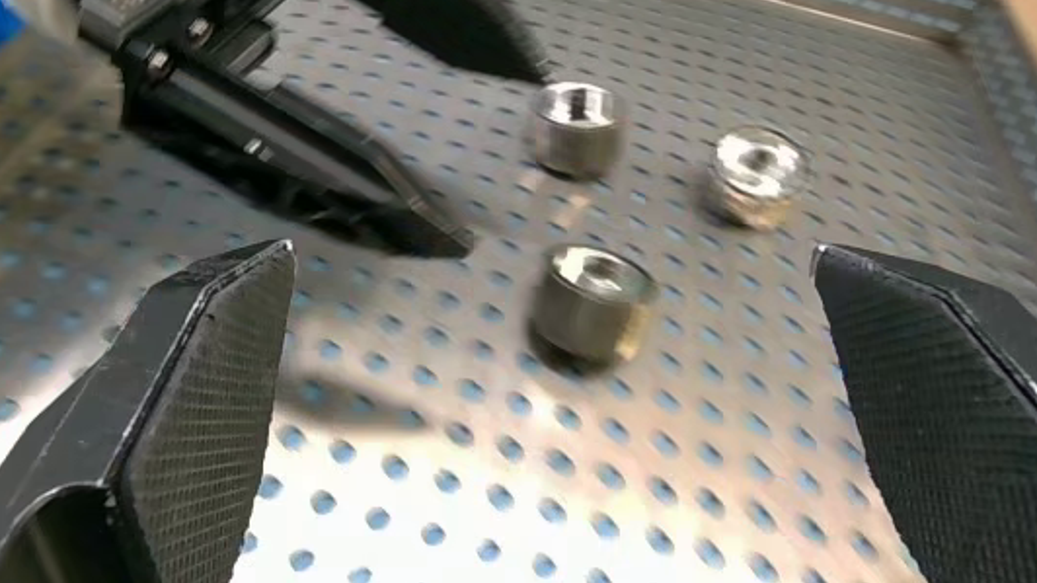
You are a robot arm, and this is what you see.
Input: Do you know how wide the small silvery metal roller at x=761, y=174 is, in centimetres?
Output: 3.4
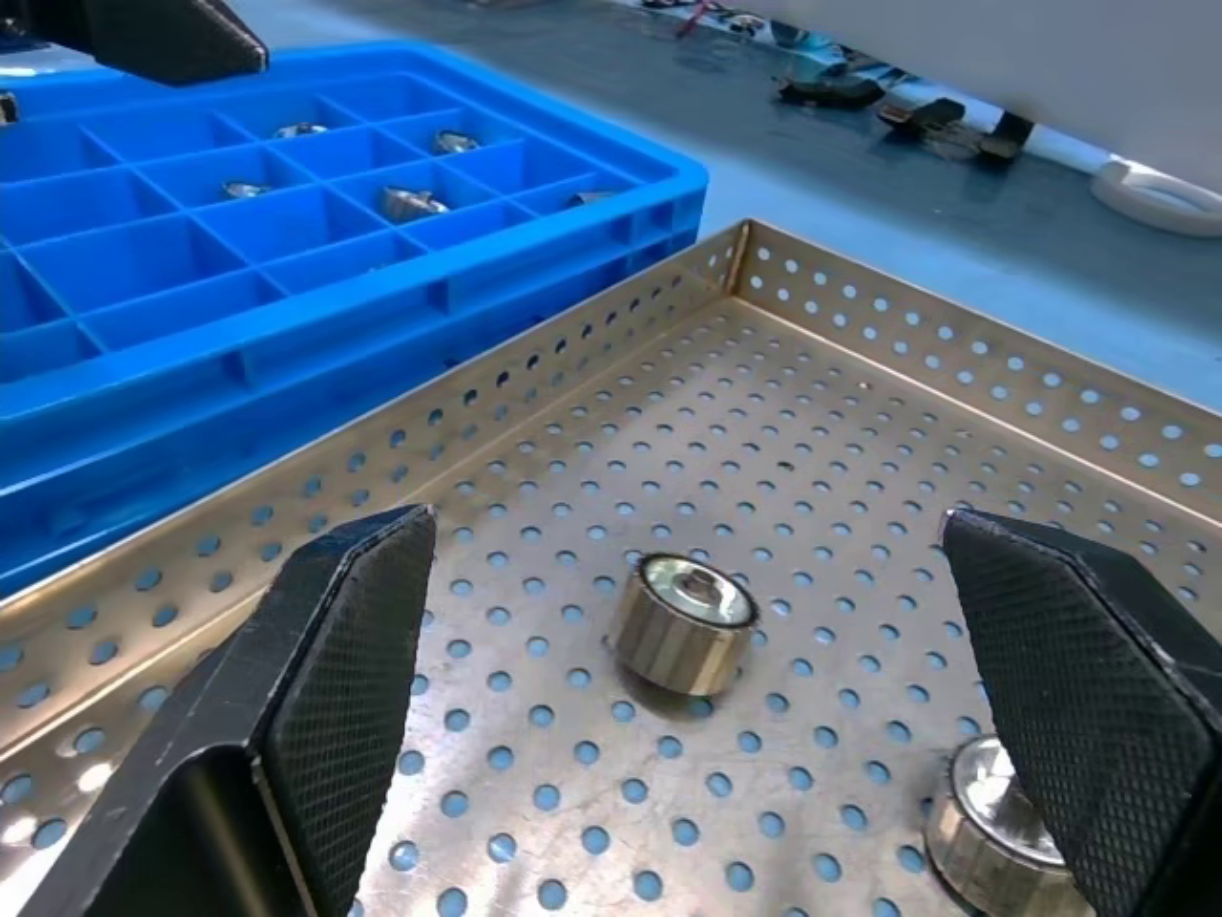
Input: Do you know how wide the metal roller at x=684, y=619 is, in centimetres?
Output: 3.4
